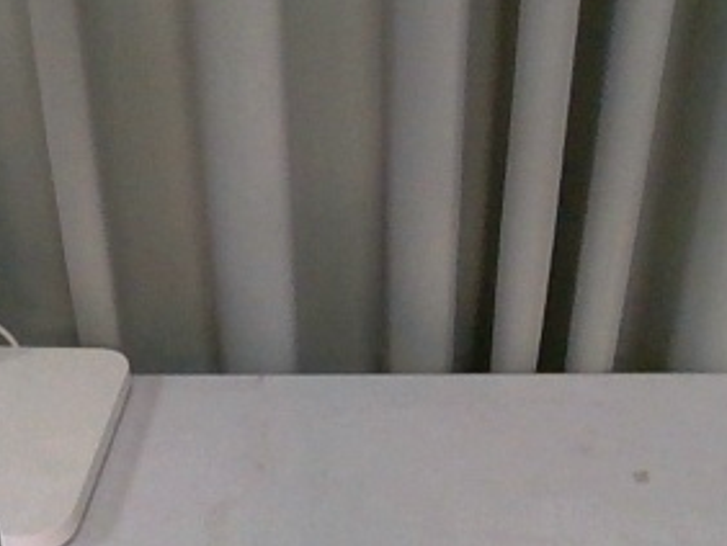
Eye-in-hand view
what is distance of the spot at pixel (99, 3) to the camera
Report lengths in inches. 21.7
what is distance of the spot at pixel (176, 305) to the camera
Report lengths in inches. 25.0
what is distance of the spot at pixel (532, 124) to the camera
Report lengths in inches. 21.6
